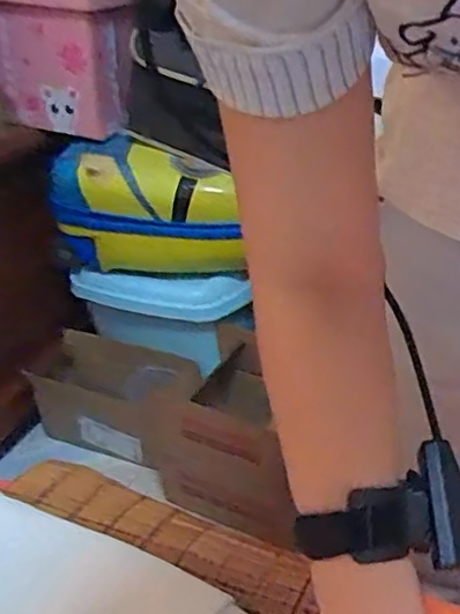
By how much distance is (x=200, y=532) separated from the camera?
1.798 ft

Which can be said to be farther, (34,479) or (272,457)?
(272,457)

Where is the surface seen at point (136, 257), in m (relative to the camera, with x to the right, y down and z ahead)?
(-0.156, -0.087, 1.238)

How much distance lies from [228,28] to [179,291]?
99.2 centimetres

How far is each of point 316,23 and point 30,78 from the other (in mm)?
1042

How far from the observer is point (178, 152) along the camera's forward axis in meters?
1.150

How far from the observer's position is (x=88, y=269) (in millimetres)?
1246

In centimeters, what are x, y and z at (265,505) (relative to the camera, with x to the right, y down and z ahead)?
(6.2, 32.4, 110.0)

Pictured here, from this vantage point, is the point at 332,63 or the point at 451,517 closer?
the point at 332,63

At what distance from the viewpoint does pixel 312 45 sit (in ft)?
0.863

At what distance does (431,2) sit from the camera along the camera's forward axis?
0.236m

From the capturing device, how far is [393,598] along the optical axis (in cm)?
33.9

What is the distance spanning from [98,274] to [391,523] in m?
0.993

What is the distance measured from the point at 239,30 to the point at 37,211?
3.773 feet

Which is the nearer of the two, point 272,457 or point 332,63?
point 332,63

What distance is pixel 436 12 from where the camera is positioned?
0.239 meters

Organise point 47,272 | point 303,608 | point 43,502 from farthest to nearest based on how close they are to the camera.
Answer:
point 47,272, point 43,502, point 303,608

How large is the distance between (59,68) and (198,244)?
36.6cm

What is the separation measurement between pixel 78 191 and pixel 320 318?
0.896 meters

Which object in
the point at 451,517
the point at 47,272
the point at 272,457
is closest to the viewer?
the point at 451,517

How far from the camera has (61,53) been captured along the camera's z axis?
1183 millimetres

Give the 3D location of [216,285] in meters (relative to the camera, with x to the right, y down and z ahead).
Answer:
(-0.017, -0.039, 1.253)

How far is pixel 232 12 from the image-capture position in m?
0.261
